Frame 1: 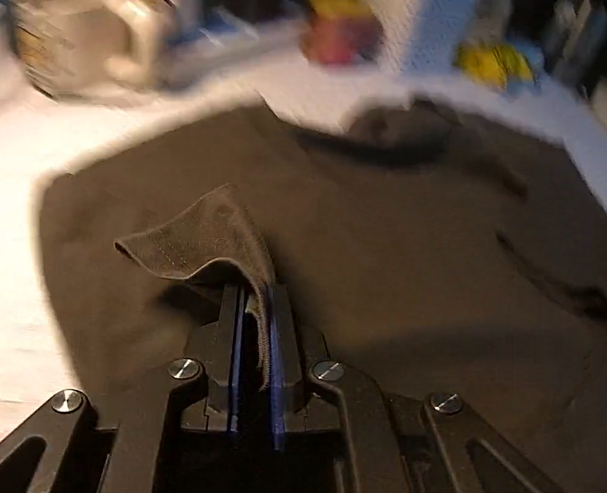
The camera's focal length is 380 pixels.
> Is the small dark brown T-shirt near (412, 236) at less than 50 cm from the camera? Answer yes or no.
yes
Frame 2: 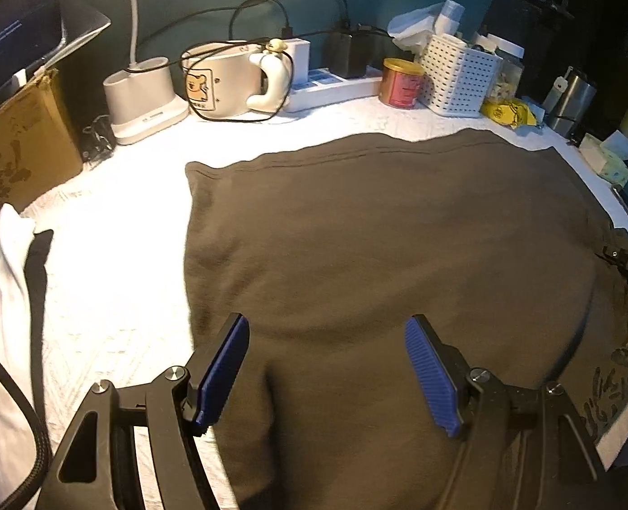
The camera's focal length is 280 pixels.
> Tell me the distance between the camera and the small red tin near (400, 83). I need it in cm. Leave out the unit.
29.9
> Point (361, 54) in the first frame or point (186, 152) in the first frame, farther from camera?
point (361, 54) in the first frame
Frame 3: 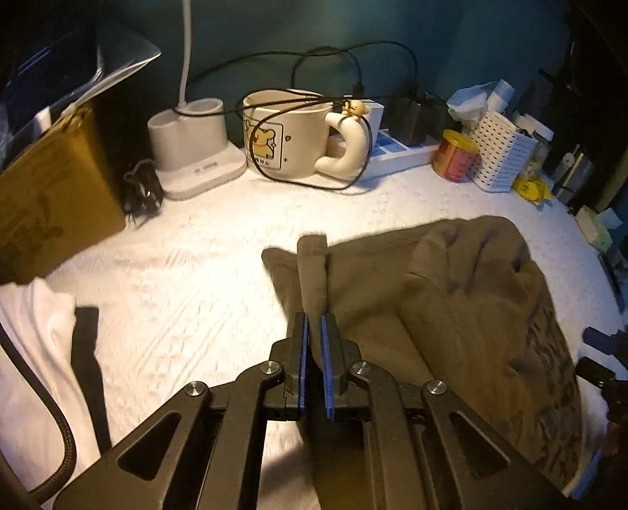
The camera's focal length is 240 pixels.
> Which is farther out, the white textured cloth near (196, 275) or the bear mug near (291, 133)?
bear mug
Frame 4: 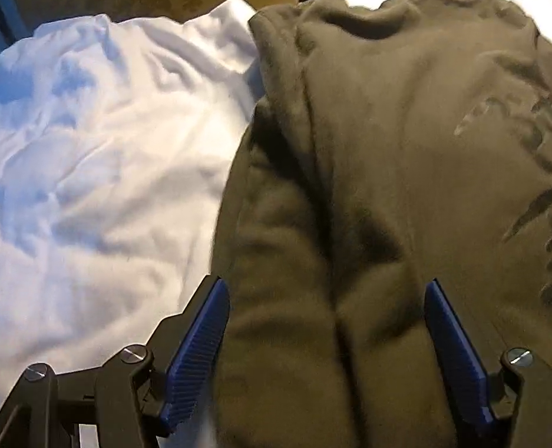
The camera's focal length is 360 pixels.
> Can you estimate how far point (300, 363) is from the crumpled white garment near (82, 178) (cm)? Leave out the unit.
13.6
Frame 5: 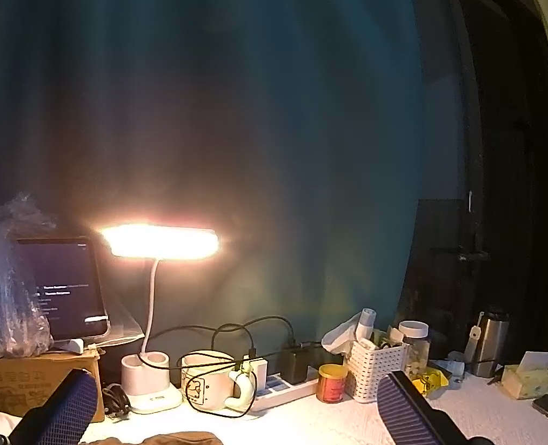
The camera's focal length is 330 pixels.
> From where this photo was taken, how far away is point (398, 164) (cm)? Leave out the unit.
58.4
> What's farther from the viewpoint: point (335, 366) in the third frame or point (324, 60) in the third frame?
point (324, 60) in the third frame
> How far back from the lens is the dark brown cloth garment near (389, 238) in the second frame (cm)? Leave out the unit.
19.1
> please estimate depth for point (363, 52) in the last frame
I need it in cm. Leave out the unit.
53.2
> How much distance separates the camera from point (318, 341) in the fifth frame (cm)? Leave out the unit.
62.2
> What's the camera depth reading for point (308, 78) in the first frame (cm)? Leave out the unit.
30.0
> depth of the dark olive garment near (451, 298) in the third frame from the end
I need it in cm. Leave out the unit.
14.6
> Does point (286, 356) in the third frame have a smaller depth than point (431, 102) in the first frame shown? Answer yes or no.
yes
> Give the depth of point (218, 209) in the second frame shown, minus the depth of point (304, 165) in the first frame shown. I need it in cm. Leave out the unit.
-3.5
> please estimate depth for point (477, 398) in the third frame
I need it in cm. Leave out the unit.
10.2
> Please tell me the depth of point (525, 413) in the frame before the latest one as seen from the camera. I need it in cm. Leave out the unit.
5.0
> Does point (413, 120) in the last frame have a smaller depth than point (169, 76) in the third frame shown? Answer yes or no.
no
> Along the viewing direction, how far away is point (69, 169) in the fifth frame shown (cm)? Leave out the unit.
48.5
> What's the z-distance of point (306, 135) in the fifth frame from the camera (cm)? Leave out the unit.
55.3
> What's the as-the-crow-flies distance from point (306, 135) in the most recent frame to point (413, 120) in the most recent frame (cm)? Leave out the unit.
21.4
